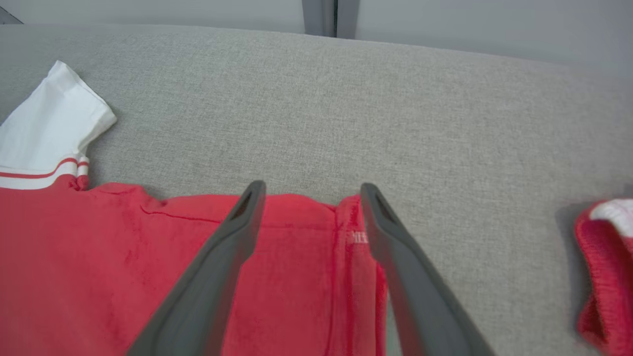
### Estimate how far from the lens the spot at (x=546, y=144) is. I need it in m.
Approximately 0.181 metres

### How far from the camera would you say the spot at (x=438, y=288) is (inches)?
Approximately 2.5 inches

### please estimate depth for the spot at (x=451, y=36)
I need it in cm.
Approximately 45.8 centimetres

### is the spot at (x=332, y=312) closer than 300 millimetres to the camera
Yes

